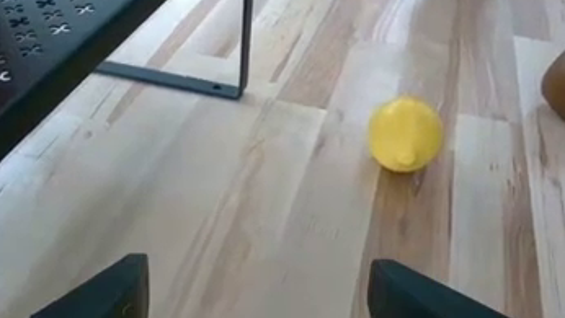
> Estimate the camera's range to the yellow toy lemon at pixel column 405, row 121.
31.0 centimetres
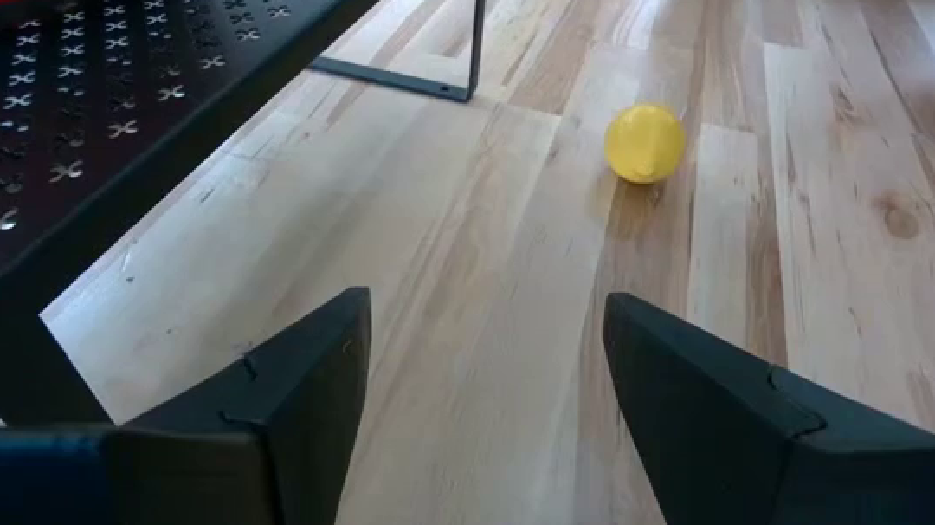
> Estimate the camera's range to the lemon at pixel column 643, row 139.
30.9 centimetres
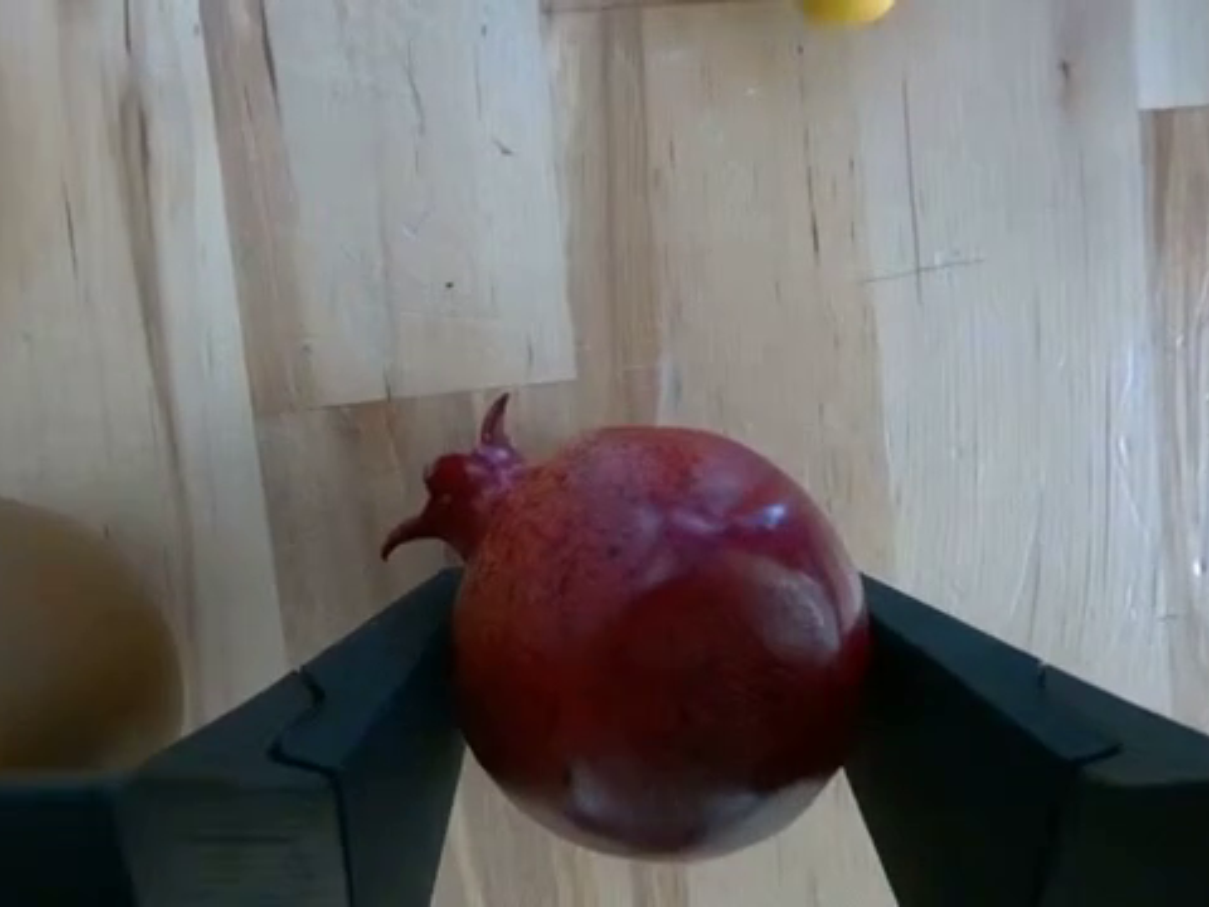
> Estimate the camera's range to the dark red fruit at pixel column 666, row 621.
8.1 centimetres
